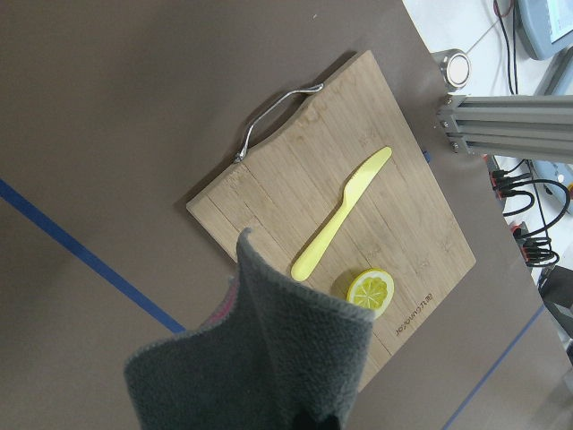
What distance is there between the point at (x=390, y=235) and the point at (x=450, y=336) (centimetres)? 22.5 centimetres
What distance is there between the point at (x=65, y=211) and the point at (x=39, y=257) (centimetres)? 4.2 centimetres
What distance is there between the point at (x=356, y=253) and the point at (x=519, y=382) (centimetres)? 48.6 centimetres
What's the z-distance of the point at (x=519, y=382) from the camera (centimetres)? 72.3 centimetres
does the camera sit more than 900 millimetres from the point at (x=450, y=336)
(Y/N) N
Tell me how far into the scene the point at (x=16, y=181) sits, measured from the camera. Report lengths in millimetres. 315 millimetres
